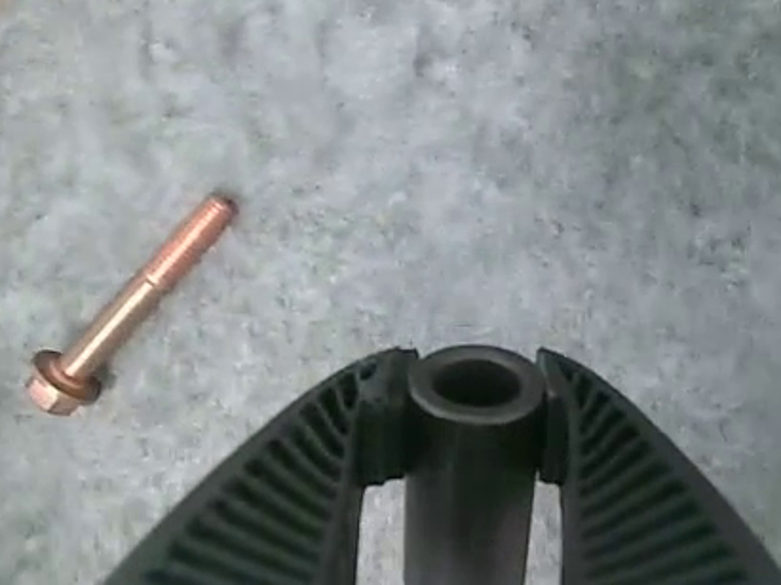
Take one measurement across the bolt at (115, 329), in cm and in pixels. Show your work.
True span ≈ 6.7 cm
Opposite edges: (36, 403), (223, 231)
Apparent span = √((223 − 36)² + (403 − 231)²) = 254 px
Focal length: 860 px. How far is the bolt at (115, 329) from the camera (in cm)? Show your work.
Depth = focal length × true span / apparent span = 860 × 6.7 / 254 = 22.7 cm
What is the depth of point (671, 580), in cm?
8.6
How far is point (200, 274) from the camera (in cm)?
24.2
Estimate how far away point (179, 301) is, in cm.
24.3
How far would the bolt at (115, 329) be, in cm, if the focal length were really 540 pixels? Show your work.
Depth = focal length × true span / apparent span = 540 × 6.7 / 254 = 14.2 cm
